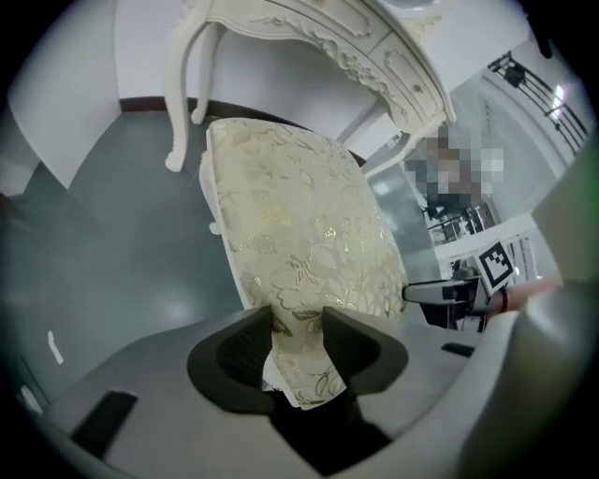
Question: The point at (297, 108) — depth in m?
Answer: 0.709 meters

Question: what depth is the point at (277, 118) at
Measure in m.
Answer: 0.746 meters

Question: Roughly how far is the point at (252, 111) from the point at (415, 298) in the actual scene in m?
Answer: 1.126 meters

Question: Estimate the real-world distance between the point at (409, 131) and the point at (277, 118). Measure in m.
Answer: 0.769 meters

